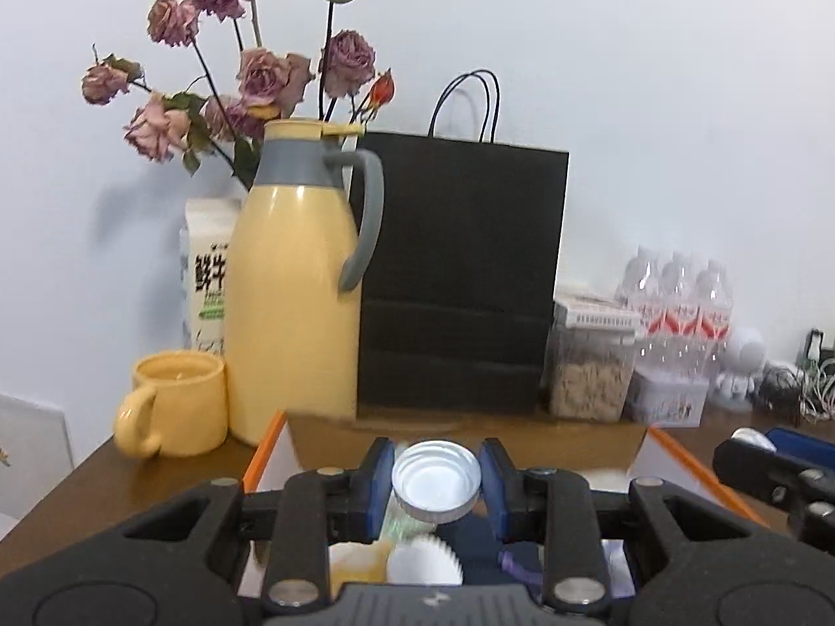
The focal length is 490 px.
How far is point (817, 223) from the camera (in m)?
0.673
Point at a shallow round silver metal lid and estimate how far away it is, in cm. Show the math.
Position in the image: (436, 480)
Edge pixels: (434, 441), (439, 525)
Apparent span = sqrt((439 - 434)^2 + (525 - 441)^2) = 84 px
True span ≈ 2.4 cm
Distance = focal length * true span / apparent span = 490 * 2.4 / 84 = 14.0 cm
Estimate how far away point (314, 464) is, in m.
0.390
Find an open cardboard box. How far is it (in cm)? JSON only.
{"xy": [657, 456], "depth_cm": 39.1}
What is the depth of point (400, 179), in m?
0.552
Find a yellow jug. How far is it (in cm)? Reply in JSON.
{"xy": [294, 312], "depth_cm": 42.6}
